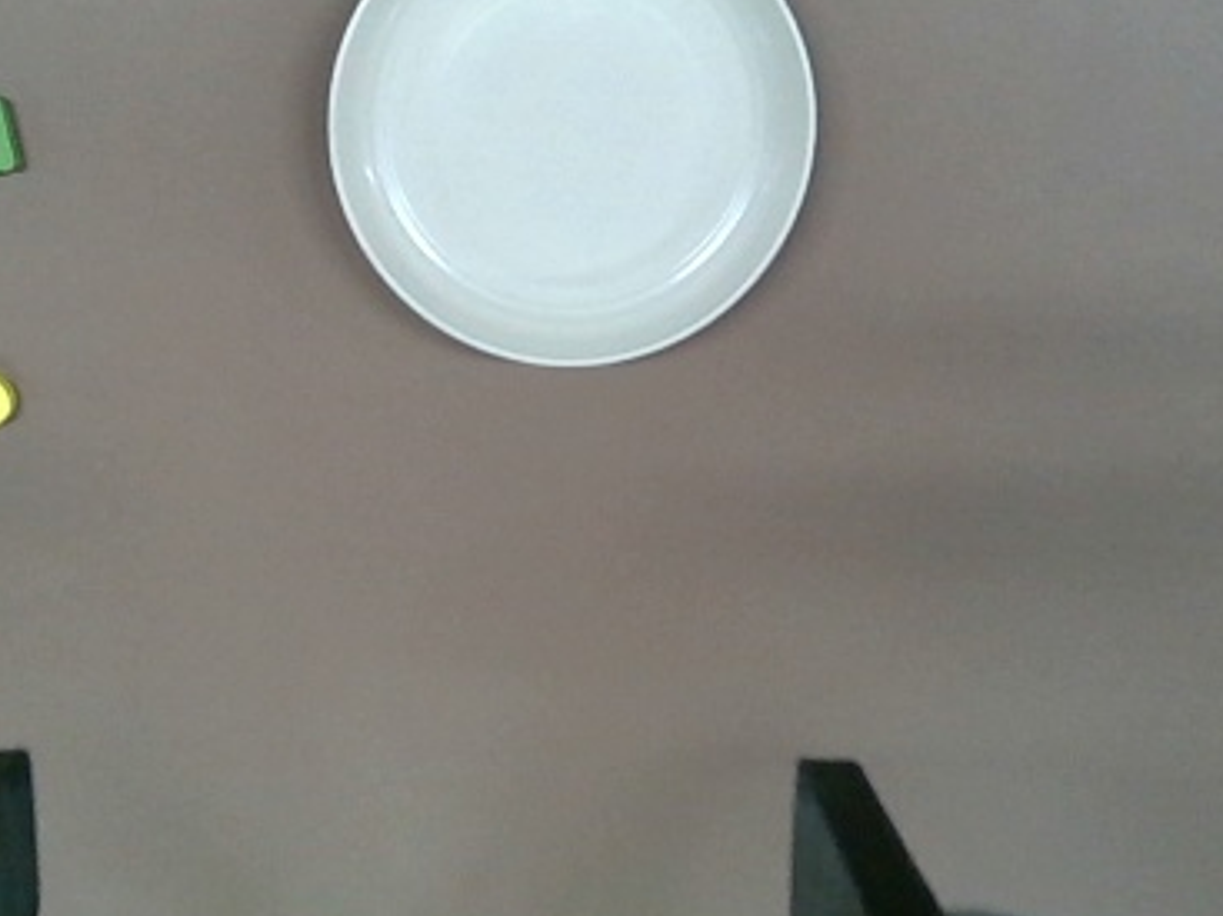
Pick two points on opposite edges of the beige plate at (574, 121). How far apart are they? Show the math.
True size: about 19.9 cm
Opposite edges: (328, 123), (818, 123)
Apparent size = 818 - 328 = 490 px
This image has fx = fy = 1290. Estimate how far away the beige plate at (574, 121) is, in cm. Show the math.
Distance from the camera = focal length * true size / apparent size = 1290 * 19.9 / 490 = 52.4 cm
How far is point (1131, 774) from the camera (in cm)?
62.0
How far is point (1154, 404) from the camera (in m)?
0.574
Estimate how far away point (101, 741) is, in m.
0.628
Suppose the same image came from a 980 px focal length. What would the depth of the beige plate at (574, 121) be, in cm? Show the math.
Distance from the camera = focal length * true size / apparent size = 980 * 19.9 / 490 = 39.8 cm
